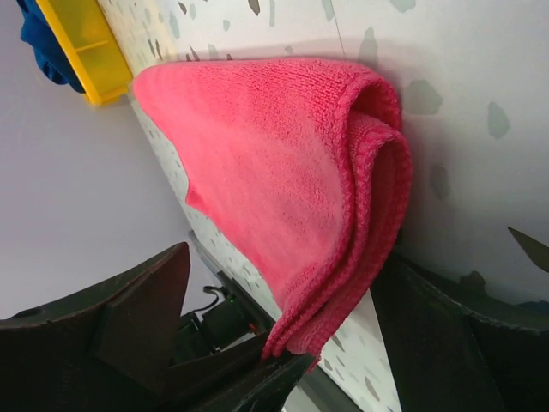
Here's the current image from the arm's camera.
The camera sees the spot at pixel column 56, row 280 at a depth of 65.9 centimeters.
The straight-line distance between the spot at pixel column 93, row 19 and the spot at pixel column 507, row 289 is 50.7 centimeters.
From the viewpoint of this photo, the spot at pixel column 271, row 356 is 14.9 centimeters away.
